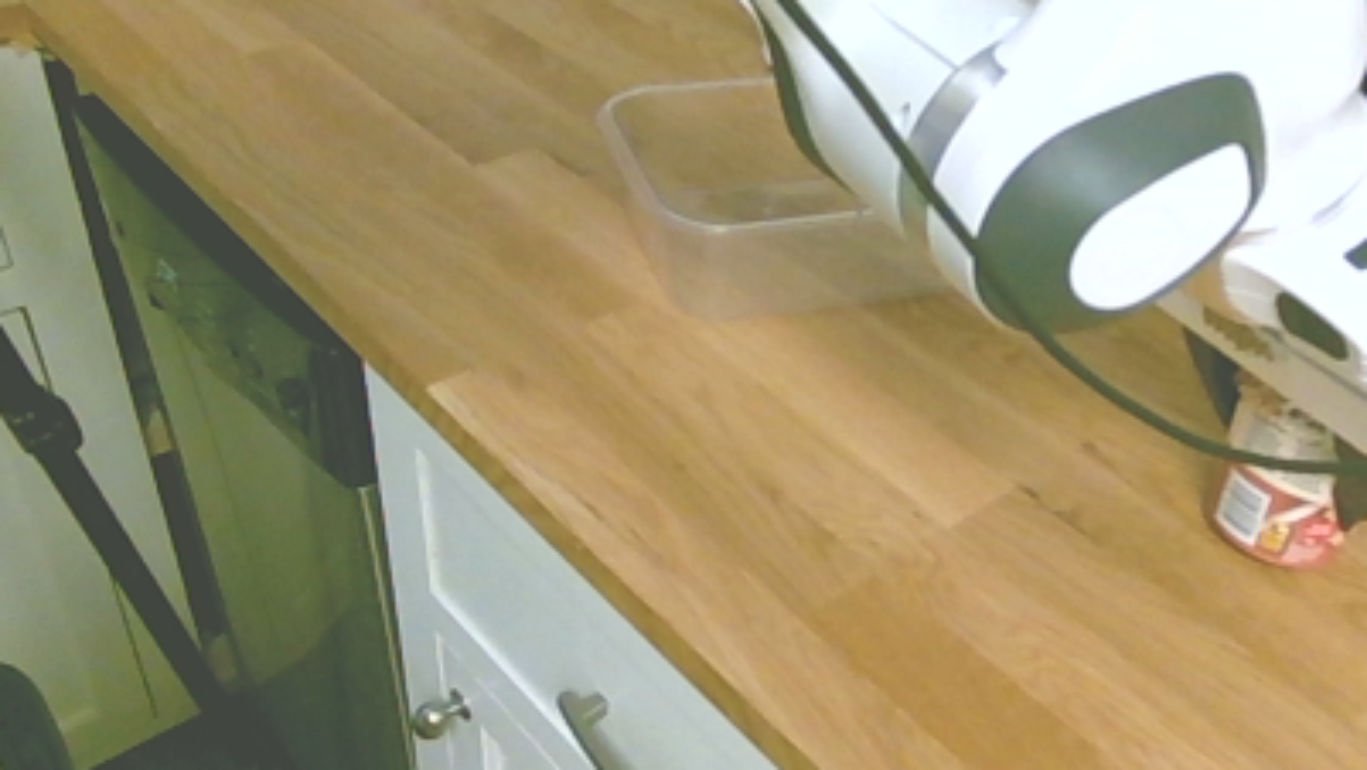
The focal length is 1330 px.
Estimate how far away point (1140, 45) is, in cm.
40.8
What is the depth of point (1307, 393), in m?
0.553
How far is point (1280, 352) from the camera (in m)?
0.552
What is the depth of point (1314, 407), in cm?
55.5
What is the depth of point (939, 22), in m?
0.458
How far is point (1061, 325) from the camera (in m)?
0.440
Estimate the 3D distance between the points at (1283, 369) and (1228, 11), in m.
0.198
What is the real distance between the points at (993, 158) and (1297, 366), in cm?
20.5
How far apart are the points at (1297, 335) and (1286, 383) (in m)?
0.076
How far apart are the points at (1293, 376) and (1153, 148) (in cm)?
19.0
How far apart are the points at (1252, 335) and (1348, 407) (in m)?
0.053
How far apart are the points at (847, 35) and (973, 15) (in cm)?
4.8
